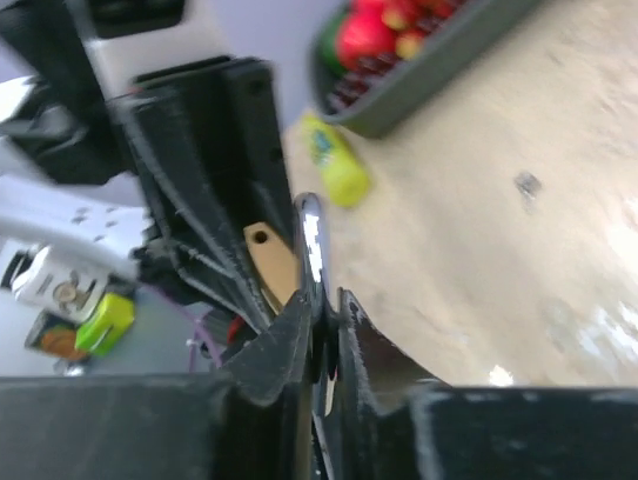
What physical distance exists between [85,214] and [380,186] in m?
0.307

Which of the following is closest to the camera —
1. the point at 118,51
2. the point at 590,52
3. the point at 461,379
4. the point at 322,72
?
the point at 118,51

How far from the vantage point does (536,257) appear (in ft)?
1.087

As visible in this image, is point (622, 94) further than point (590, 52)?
No

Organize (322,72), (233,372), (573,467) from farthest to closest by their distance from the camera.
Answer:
(322,72), (233,372), (573,467)

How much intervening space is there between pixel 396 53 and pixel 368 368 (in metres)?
0.518

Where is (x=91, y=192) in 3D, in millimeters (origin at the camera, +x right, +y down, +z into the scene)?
(-239, -50, 488)

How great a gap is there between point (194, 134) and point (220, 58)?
0.038 m

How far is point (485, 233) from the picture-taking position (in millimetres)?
373

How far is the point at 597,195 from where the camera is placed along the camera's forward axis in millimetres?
318

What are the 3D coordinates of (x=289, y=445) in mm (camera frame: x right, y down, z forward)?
(-4, 29, 66)

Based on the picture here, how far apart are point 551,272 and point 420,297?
11.0 centimetres

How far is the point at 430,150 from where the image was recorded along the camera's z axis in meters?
0.468

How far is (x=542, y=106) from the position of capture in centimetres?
38.9

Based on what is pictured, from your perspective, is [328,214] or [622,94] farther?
[328,214]

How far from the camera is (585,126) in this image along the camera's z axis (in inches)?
13.75

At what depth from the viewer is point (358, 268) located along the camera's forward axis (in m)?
0.467

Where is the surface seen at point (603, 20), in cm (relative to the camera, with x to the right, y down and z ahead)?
(24.1, -18.6, 38.3)

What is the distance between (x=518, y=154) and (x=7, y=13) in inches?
14.09

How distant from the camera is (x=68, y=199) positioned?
473mm

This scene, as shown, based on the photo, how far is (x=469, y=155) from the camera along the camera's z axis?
425 mm

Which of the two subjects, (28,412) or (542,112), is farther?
(542,112)

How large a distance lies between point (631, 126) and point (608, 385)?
366mm
